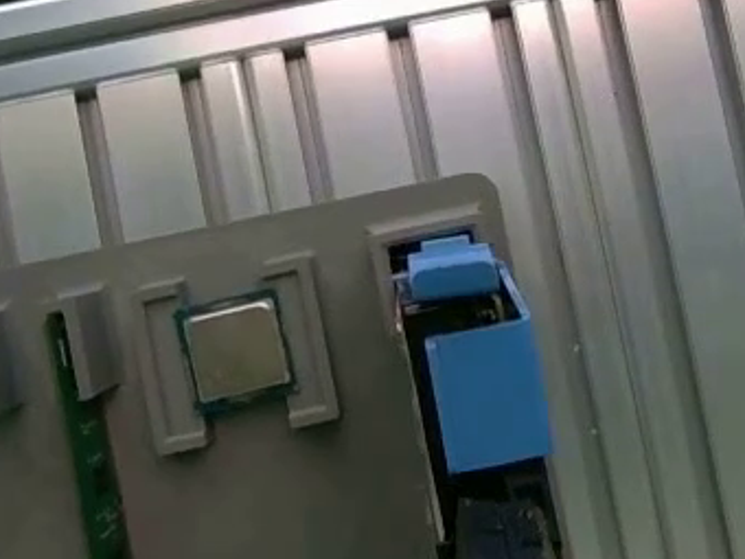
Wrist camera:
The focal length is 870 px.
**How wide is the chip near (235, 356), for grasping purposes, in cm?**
3.2

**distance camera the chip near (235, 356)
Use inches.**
11.7

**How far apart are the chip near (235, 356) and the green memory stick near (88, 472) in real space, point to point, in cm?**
6.1

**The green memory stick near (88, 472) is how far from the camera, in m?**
0.289

